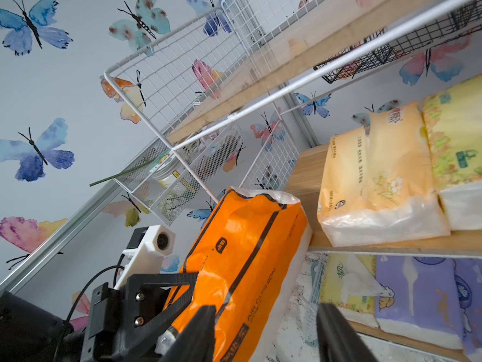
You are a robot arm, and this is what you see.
The gripper's remaining advance to be level with the orange pack seen at (250,264) is 6 cm.
